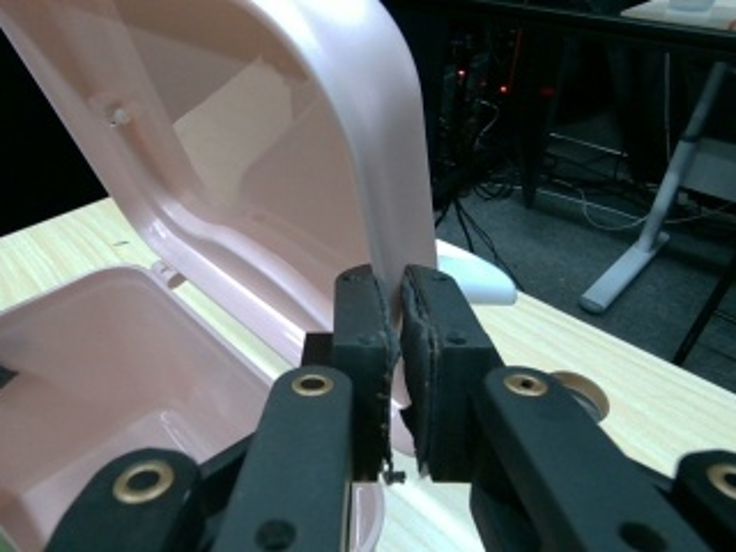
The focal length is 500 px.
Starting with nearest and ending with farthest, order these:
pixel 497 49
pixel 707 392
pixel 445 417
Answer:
pixel 445 417, pixel 707 392, pixel 497 49

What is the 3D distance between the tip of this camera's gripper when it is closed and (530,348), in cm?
33.0

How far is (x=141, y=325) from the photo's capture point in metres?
0.300

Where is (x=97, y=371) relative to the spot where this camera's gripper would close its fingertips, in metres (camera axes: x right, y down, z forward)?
(-0.171, 0.053, 0.189)

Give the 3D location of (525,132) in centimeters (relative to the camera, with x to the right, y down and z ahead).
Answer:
(54.6, -50.1, 176.0)

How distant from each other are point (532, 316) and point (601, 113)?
1.844 m

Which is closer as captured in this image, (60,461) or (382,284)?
(382,284)

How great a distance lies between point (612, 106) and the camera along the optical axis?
194.3 cm

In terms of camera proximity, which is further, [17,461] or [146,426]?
[146,426]

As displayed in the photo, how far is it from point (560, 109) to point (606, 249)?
0.729 meters

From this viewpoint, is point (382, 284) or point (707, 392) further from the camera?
point (707, 392)

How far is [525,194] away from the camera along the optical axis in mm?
1613

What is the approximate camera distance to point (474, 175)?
1.883 metres

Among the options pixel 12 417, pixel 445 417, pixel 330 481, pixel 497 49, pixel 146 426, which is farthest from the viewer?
pixel 497 49

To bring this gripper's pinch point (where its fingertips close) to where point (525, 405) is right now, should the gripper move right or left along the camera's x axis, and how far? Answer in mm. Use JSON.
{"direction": "right", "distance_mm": 17}

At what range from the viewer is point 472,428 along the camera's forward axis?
3.05 inches

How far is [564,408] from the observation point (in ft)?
0.216

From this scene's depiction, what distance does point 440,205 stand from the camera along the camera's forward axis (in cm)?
179.0

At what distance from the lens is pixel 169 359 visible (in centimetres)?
31.6

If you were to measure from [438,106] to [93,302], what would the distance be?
55.39 inches

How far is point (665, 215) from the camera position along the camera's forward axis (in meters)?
1.482

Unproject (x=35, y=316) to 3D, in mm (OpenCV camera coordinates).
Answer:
(-179, 22, 260)

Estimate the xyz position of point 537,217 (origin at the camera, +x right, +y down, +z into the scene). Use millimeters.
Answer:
(593, -207, 1784)

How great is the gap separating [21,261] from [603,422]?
21.69 inches

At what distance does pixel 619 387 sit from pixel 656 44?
0.793 m

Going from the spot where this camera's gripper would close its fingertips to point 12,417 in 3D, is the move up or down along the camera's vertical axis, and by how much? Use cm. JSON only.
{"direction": "down", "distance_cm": 7.4}

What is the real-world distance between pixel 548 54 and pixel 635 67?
1.722ft
